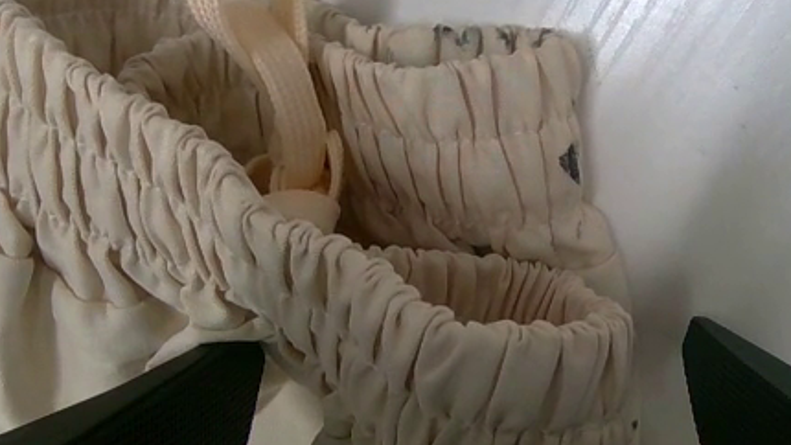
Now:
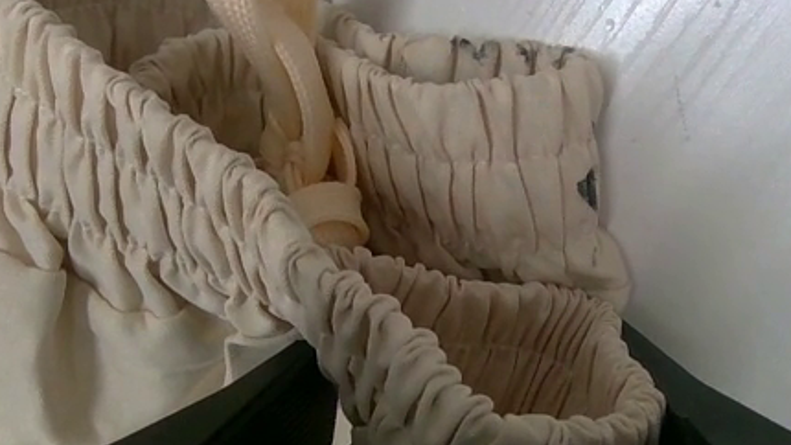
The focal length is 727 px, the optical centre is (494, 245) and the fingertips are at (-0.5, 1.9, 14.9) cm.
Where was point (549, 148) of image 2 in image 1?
[529, 124]
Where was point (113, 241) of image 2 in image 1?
[76, 230]
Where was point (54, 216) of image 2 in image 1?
[23, 204]
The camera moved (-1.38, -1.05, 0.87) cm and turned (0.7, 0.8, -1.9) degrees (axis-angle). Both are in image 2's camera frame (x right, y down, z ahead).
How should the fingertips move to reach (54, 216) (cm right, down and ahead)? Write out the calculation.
Match in image 1: (23, 204)
Lens distortion: small
With the camera's turn undone = (23, 204) rotated by (-0.7, -0.8, 1.9) degrees = (10, 197)
Parallax in x = 10 − 54 = -44 px
Pixels from centre = 10 − 494 = -484 px
Depth = (focal length × move right − pixels from centre × move ahead) ÷ parallax = (727 × (-1.38) − (-484) × 0.87) ÷ (-44) = (-1003.26 − (-421.08)) ÷ (-44) = -582.18 ÷ (-44) = 13.2 cm
Right of the camera = (x − centre x) × depth ÷ focal length = (54 − 494) × 13.2 ÷ 727 = -8.0 cm
Down from the camera = (y − centre y) × depth ÷ focal length = (216 − 245) × 13.2 ÷ 727 = -0.5 cm
Offset = (right, down, depth) − fingertips = (-8.0, -0.5, 13.2) − (-0.5, 1.9, 14.9) = (-7.5, -2.4, -1.7) cm
Would closing now pinch that exact spot? no
